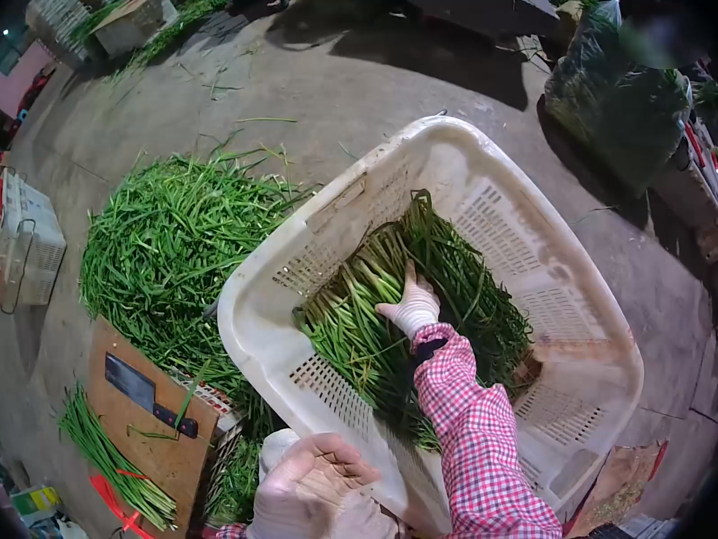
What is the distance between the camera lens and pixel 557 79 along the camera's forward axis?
663 mm

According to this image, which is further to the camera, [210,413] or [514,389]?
[514,389]

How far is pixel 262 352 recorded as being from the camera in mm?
339

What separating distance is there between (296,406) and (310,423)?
0.028m

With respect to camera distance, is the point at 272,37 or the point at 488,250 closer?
the point at 488,250

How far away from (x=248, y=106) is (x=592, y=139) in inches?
49.46

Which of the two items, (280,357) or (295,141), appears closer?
(280,357)

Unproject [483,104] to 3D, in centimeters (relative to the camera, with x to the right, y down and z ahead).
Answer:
(46.3, -59.2, 79.9)

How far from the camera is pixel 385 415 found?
1.941 ft

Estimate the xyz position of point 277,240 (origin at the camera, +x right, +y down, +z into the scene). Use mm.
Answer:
(-101, -35, 330)

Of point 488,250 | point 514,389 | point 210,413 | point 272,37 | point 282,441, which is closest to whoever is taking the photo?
point 282,441

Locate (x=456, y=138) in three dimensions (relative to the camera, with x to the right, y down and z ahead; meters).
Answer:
(0.148, -0.194, 0.364)

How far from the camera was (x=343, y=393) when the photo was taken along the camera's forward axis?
1.677ft

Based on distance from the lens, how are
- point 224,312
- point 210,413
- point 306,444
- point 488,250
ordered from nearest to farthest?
point 306,444 < point 224,312 < point 210,413 < point 488,250

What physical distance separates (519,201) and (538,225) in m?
0.047

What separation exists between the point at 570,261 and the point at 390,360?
0.412 meters

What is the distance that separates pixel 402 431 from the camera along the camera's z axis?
56.9cm

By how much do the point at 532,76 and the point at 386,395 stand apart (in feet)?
4.484

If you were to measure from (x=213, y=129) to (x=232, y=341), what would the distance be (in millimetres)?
845

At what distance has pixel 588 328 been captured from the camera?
1.284 feet

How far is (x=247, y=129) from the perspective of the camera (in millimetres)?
782

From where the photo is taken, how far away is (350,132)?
75.6 centimetres

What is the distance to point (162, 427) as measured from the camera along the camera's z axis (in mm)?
351
